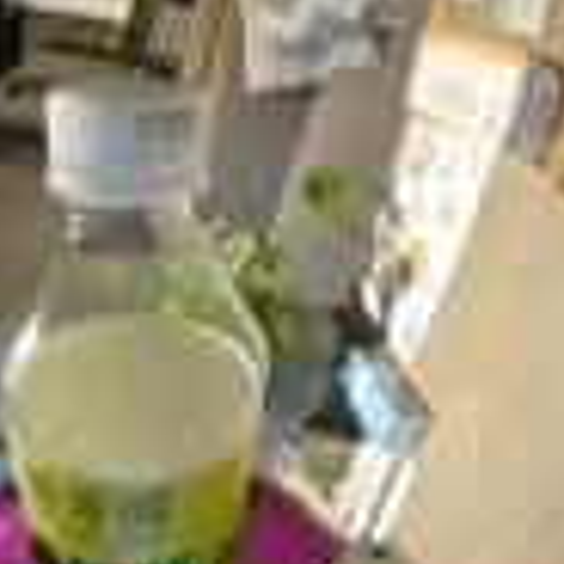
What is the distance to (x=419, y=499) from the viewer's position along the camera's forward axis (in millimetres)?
430

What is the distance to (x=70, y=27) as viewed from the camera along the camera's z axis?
536.2 cm

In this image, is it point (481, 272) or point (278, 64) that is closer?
point (481, 272)

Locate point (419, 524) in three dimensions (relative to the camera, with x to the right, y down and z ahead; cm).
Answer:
(13.0, 20.4, 41.7)

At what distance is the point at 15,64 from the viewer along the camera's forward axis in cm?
496.5

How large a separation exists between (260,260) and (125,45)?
13.340 ft

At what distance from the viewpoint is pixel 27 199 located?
9.590 feet

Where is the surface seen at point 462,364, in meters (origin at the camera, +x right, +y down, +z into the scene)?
(0.154, 0.068, 0.426)

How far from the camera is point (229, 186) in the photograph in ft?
4.923

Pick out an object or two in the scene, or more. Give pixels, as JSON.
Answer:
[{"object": "clear plastic bottle", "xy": [131, 407]}]

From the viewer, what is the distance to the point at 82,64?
5.498m

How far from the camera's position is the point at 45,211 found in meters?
2.844

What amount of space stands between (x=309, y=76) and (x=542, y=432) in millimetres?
1110

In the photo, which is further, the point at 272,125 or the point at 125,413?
the point at 272,125

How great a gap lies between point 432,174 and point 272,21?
32.93 inches

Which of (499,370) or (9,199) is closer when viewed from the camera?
(499,370)

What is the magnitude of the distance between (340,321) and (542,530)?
13.55 inches

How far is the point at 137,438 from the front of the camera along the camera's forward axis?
8.6cm
